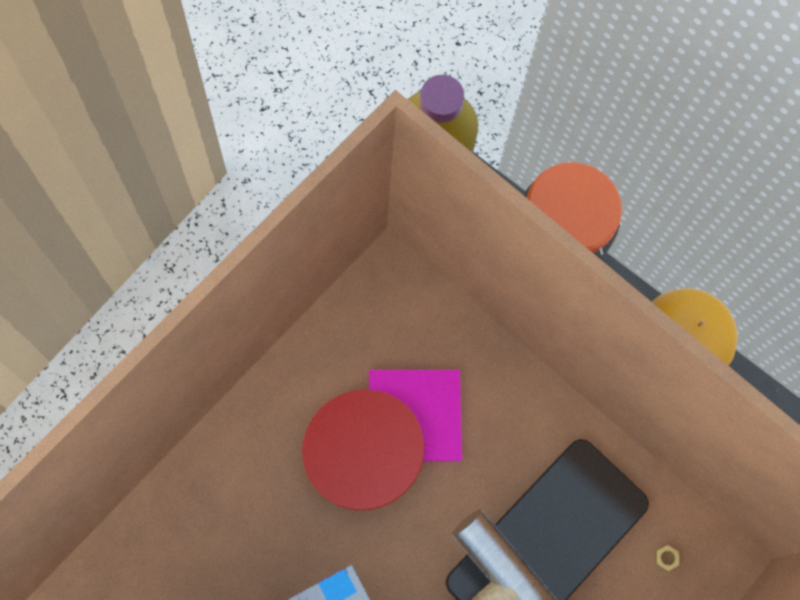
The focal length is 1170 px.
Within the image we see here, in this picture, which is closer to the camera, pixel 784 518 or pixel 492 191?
pixel 492 191

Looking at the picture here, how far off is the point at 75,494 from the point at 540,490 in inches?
13.08

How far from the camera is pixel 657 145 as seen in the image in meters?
1.214

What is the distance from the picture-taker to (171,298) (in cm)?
154.6

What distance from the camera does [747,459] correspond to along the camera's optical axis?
74.8 cm

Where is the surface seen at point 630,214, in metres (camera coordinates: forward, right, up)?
(1.381, 0.272, 0.101)

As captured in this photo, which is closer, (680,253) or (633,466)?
(633,466)

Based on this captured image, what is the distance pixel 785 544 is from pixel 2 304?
86.6cm

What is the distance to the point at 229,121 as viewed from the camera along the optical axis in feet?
5.321

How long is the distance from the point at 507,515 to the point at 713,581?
0.159m

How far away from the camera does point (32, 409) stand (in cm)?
149.7

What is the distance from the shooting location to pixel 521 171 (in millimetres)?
1492

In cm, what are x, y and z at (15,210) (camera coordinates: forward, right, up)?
(117.4, -38.6, 9.0)

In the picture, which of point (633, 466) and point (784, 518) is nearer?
point (784, 518)

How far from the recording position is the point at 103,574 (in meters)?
0.844

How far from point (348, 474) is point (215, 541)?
10.8 centimetres

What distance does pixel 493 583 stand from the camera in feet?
2.629
